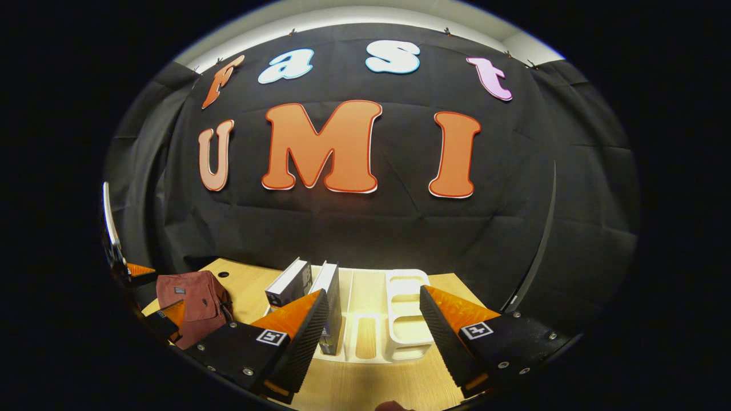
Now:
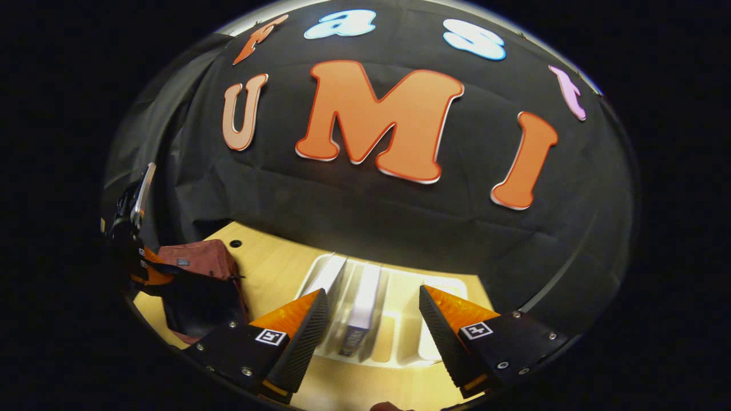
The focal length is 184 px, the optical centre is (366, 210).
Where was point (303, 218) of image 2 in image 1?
[278, 243]
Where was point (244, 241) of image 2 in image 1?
[230, 272]
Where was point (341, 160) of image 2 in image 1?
[298, 186]
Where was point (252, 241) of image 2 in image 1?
[238, 272]
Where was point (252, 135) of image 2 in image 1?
[226, 176]
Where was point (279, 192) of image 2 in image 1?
[254, 222]
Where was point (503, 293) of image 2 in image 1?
[488, 285]
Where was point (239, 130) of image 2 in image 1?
[214, 172]
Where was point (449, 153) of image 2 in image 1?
[380, 164]
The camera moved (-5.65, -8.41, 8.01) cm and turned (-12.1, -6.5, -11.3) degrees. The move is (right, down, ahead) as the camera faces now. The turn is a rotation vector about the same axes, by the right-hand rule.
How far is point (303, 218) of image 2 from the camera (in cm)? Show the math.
In image 1: (278, 243)
Lens distortion: too large to triangulate
Depth ≈ 56.6 cm
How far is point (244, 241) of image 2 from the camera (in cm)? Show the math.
In image 1: (230, 272)
Lens distortion: too large to triangulate
Depth ≈ 58.9 cm
